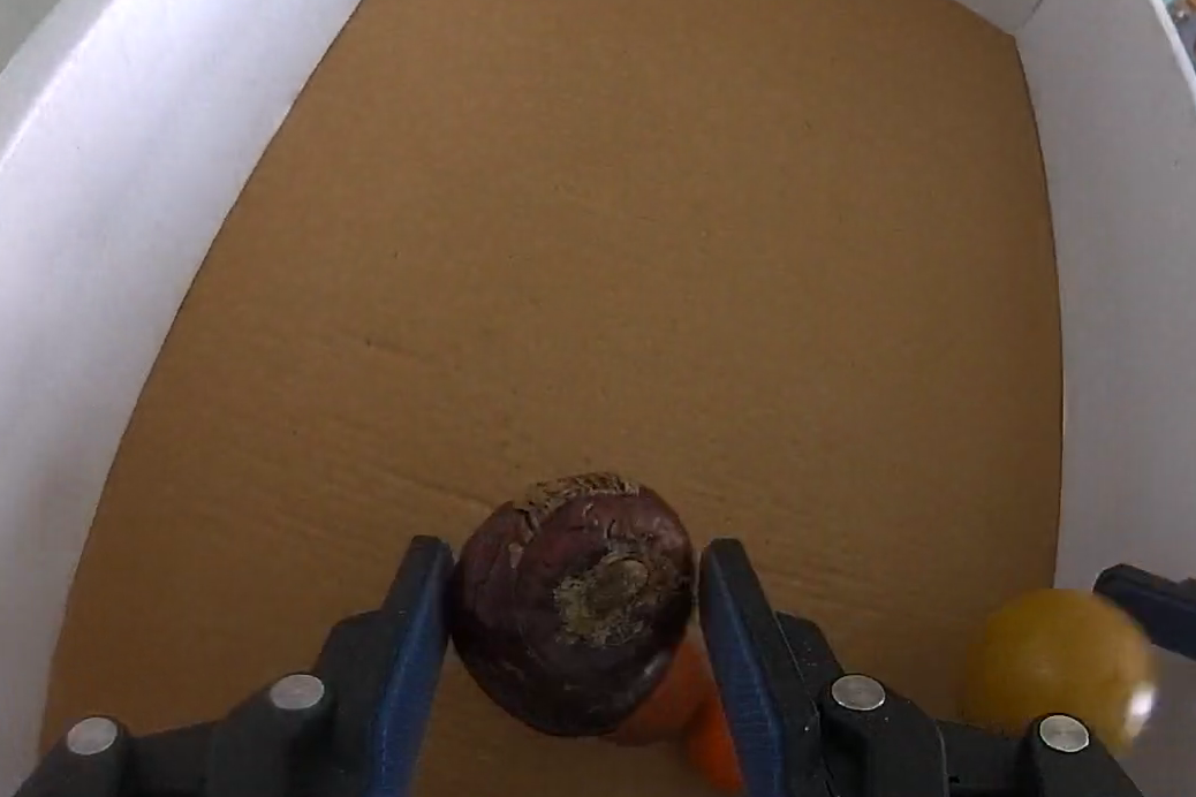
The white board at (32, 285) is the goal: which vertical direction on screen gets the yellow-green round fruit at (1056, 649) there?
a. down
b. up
b
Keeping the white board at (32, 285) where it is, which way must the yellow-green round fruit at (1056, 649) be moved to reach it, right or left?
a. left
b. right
a
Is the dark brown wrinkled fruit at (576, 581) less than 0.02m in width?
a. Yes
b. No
b
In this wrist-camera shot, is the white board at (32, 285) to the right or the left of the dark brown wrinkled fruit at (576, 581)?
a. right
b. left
b
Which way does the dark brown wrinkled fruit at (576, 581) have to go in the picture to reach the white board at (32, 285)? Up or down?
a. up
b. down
a
